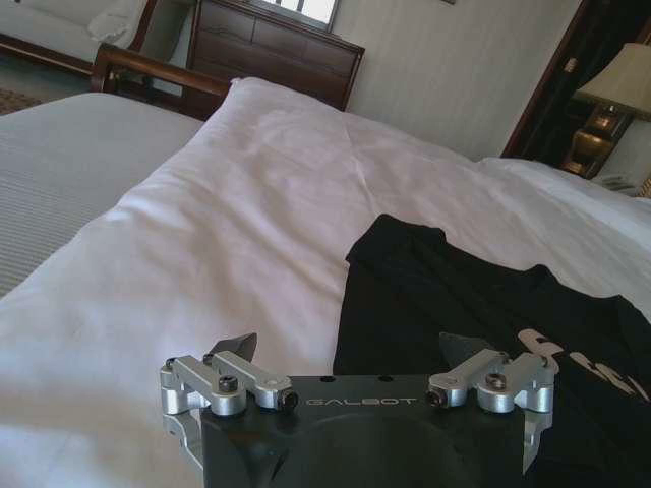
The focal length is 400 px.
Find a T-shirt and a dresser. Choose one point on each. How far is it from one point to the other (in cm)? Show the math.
T-shirt: at (417, 289), depth ≈ 37.5 cm
Dresser: at (240, 40), depth ≈ 262.0 cm
Offset in the image plane ≈ 155.2 cm
Depth offset = 262.0 − 37.5 = 224.5 cm
Straight-line distance = √(offset in the image plane² + depth offset²) = √(155.2² + 224.5²) = 272.9 cm
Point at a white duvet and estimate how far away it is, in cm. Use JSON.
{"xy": [229, 243], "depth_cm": 37.5}
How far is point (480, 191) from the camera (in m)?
0.967
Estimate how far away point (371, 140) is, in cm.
104.2
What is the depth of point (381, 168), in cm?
81.9
